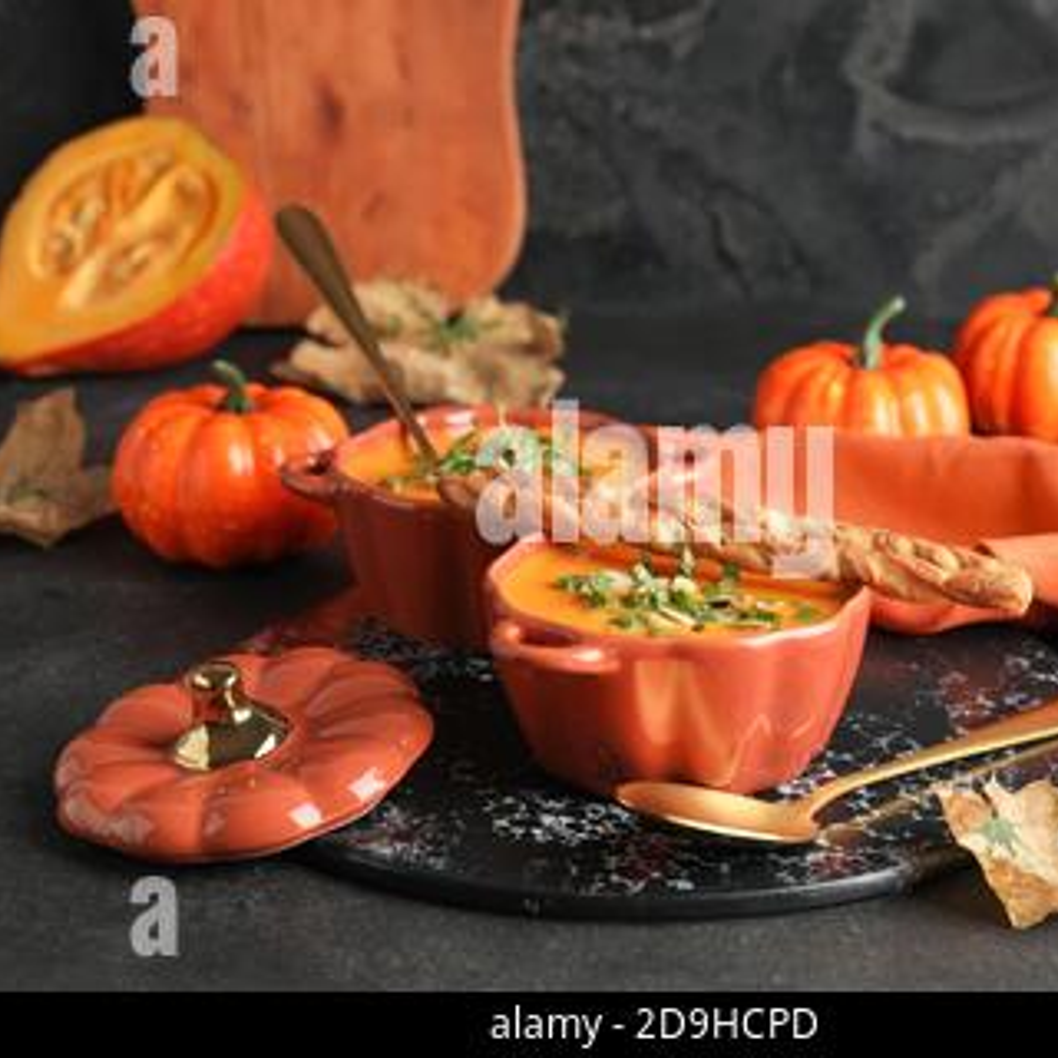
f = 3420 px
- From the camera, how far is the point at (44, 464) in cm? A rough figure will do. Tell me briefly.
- 133 cm from the camera.
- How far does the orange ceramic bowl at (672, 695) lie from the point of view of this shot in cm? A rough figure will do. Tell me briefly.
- That's 100 cm.
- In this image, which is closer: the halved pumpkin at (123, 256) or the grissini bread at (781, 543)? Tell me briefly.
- The grissini bread is closer.
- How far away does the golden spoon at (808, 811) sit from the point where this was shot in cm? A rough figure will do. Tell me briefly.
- It's 101 cm away.
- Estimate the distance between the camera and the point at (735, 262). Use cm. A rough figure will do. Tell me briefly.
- It's about 163 cm away.
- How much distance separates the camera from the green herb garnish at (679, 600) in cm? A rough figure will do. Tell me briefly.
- Close to 103 cm.
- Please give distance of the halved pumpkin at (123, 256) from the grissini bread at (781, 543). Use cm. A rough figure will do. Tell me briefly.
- Roughly 55 cm.
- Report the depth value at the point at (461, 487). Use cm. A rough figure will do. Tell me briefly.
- The point at (461, 487) sits about 110 cm away.
